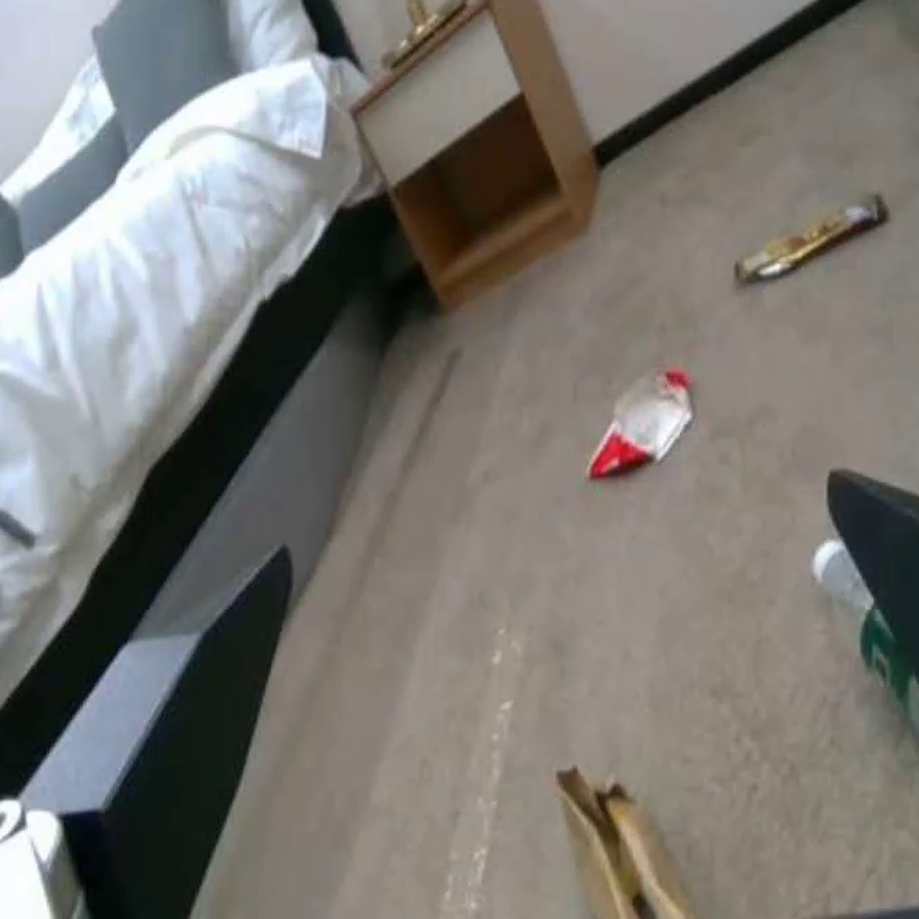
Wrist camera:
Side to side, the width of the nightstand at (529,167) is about 47 cm.
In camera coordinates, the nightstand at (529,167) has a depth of 179 cm.
